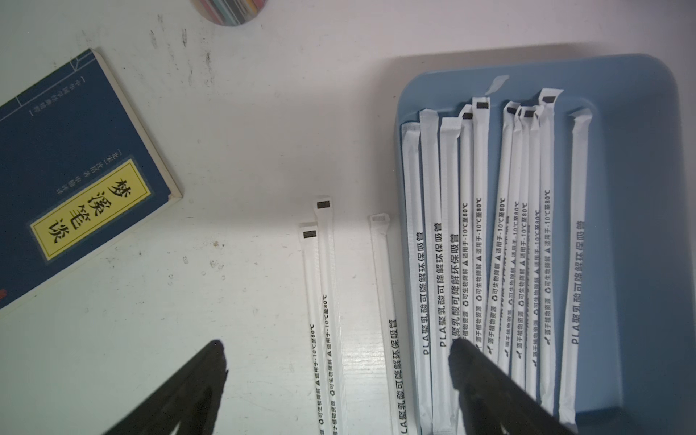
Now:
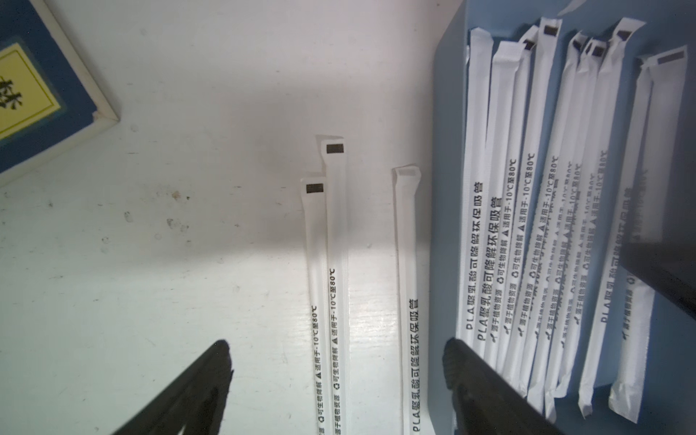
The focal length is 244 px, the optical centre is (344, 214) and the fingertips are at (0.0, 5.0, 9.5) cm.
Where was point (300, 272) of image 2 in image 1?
[301, 298]
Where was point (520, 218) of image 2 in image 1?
[477, 250]
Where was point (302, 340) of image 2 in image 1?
[304, 353]
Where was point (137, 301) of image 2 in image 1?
[188, 320]
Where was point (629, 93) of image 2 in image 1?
[566, 142]
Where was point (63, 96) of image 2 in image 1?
[152, 187]
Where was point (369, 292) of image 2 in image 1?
[356, 314]
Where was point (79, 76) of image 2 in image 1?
[162, 173]
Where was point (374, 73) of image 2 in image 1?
[350, 149]
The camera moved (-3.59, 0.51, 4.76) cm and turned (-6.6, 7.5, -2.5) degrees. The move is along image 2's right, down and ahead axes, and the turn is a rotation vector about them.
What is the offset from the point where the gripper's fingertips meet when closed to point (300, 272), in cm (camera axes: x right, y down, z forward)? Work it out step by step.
Same point in image 1: (301, 298)
Lens distortion: small
With the camera's turn undone = (301, 298) rotated by (6.6, -7.5, 2.5) degrees = (266, 267)
Parallax in x = 266 − 300 = -34 px
Pixels from centre = 266 − 344 = -78 px
Depth = (focal length × move right − pixels from centre × move ahead) ÷ parallax = (244 × (-3.59) − (-78) × 4.76) ÷ (-34) = (-875.96 − (-371.28)) ÷ (-34) = -504.68 ÷ (-34) = 14.8 cm
Right of the camera ≈ -2.7 cm
Down from the camera ≈ 3.3 cm
From the fingertips = (right, down, depth) − fingertips = (-2.7, 3.3, 14.8) − (0.0, 5.0, 9.5) = (-2.7, -1.7, 5.3) cm
If I closed now, would that point be between the fingertips? no
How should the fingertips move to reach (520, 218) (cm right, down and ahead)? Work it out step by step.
Same point in image 1: (477, 250)
Lens distortion: small
With the camera's turn undone = (477, 250) rotated by (6.6, -7.5, 2.5) degrees = (436, 225)
Parallax in x = 436 − 520 = -84 px
Pixels from centre = 436 − 344 = 92 px
Depth = (focal length × move right − pixels from centre × move ahead) ÷ parallax = (244 × (-3.59) − 92 × 4.76) ÷ (-84) = (-875.96 − 437.92) ÷ (-84) = -1313.88 ÷ (-84) = 15.6 cm
Right of the camera = (x − centre x) × depth ÷ focal length = (520 − 344) × 15.6 ÷ 244 = 11.3 cm
Down from the camera = (y − centre y) × depth ÷ focal length = (218 − 214) × 15.6 ÷ 244 = 0.3 cm
From the fingertips = (right, down, depth) − fingertips = (11.3, 0.3, 15.6) − (0.0, 5.0, 9.5) = (11.3, -4.7, 6.1) cm
If I closed now, would that point be between the fingertips? no
